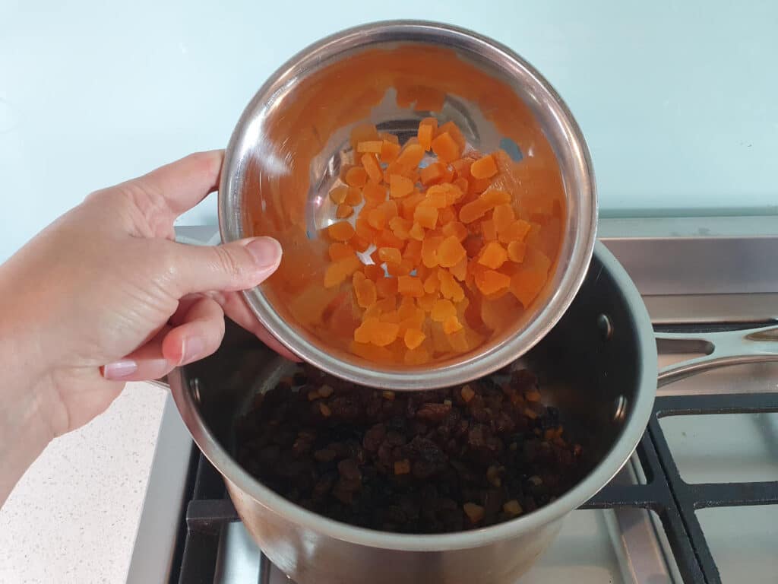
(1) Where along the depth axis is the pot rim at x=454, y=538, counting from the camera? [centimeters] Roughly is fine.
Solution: roughly 33 cm
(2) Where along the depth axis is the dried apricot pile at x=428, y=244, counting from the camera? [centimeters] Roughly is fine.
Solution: roughly 41 cm
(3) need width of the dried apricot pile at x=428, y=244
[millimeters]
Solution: roughly 101 mm
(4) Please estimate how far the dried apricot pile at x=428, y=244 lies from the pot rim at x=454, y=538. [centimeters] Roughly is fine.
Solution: roughly 14 cm
